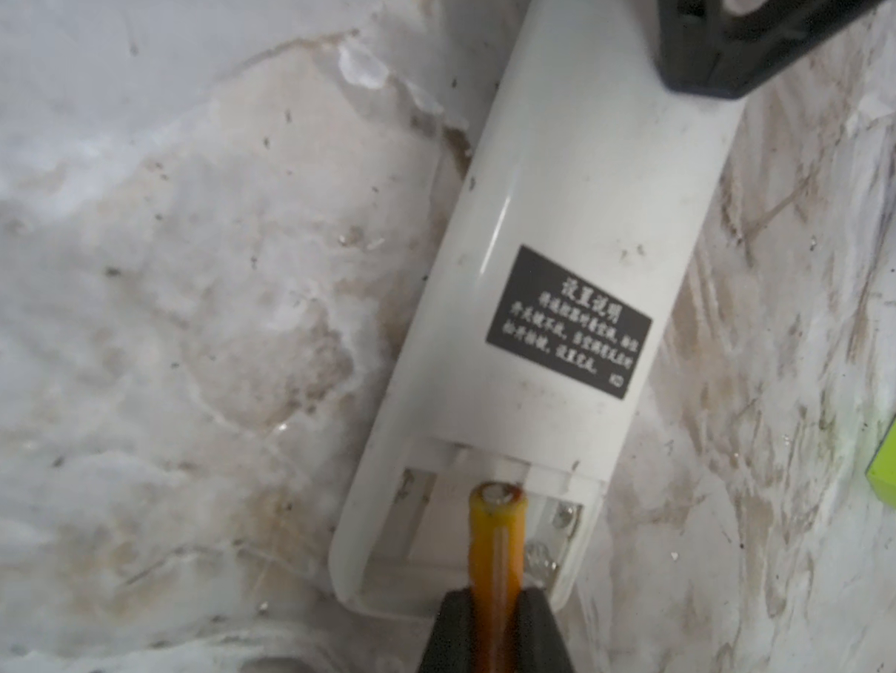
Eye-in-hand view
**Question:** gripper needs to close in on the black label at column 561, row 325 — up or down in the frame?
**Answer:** Up.

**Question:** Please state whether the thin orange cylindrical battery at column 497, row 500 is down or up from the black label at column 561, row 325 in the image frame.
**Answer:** Down.

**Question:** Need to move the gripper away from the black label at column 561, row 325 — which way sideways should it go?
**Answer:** Left.

